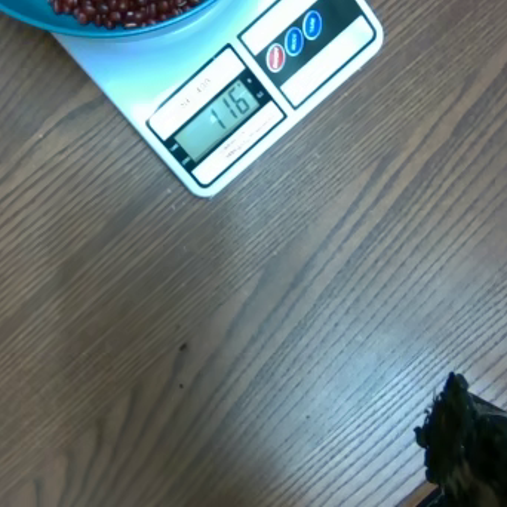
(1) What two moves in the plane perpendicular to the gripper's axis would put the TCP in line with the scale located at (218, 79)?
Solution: 4 millimetres to the right, 33 millimetres up.
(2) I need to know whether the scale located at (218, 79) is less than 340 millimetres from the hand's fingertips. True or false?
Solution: True.
